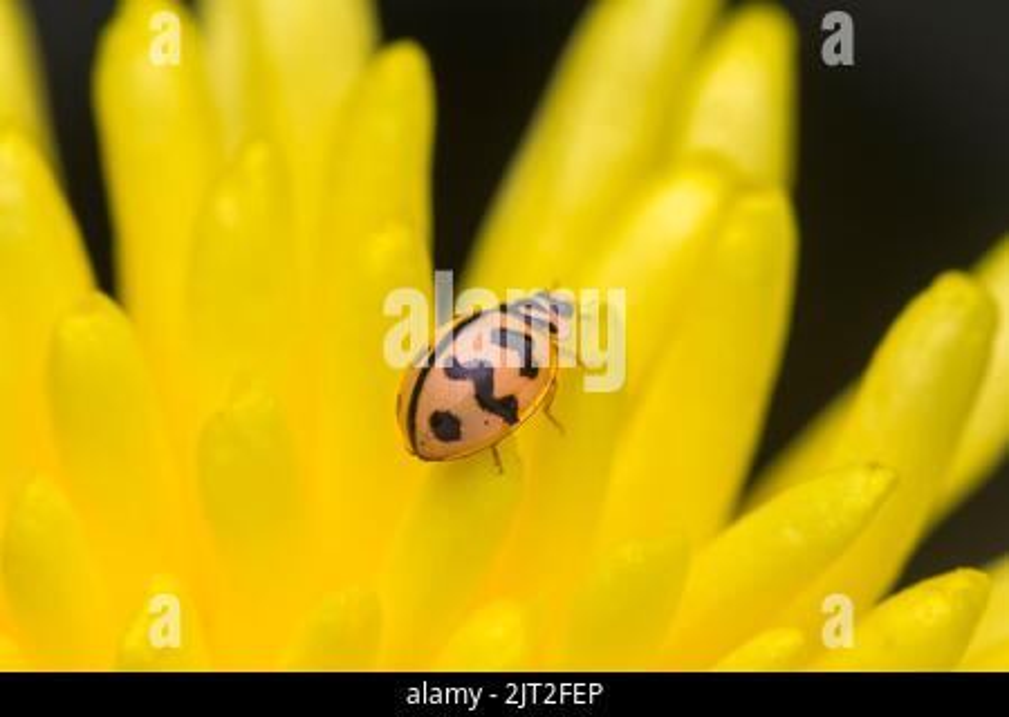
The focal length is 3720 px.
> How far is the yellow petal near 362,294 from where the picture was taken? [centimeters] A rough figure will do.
9
